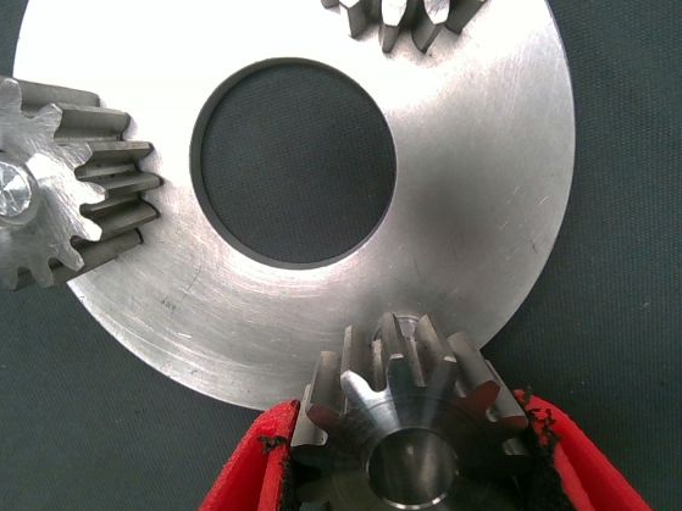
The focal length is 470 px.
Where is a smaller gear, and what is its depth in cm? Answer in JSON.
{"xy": [427, 23], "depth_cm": 9.8}
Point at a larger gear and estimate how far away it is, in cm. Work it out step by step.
Pixel: (56, 207)
Opposite edges: (64, 88), (64, 281)
Size in the image = 281 - 88 = 193 px
Actual size: about 4.1 cm
Distance = focal length * actual size / size in the image = 470 * 4.1 / 193 = 10.0 cm
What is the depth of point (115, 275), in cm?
12.4
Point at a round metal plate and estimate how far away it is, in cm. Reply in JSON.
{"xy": [229, 323], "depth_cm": 12.9}
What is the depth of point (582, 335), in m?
0.14
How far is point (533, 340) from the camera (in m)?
0.14
